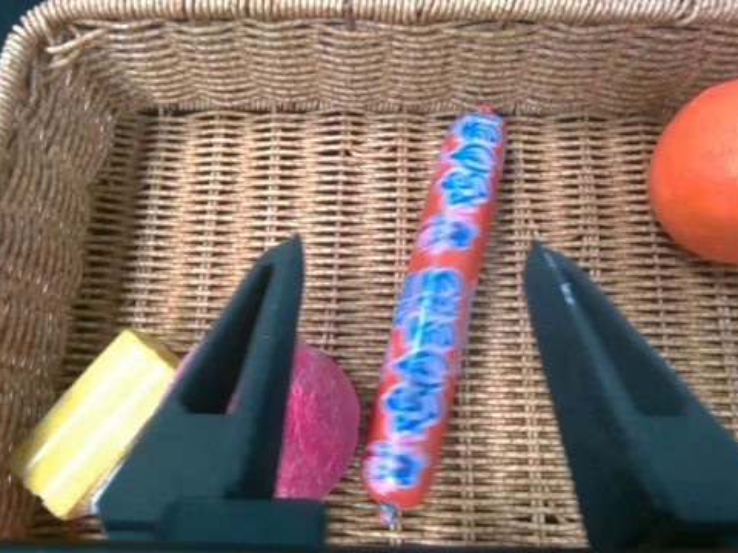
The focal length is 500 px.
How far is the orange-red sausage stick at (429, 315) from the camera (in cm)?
20.3
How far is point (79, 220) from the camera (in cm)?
22.5
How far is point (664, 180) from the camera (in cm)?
20.7
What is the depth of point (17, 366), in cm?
19.3
